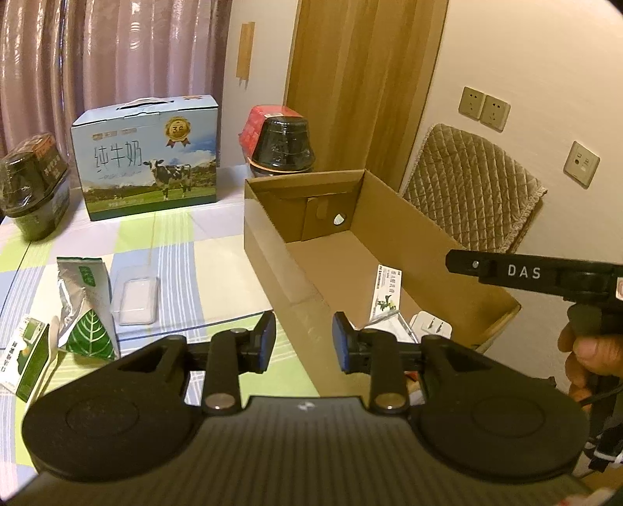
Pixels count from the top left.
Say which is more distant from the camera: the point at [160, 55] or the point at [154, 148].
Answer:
point at [160, 55]
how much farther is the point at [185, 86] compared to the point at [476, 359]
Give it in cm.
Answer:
108.1
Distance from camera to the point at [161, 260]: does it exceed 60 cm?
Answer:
no
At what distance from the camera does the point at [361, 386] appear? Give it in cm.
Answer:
20.1
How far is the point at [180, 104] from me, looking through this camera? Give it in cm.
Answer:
44.5
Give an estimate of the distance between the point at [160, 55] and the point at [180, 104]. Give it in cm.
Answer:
95.8
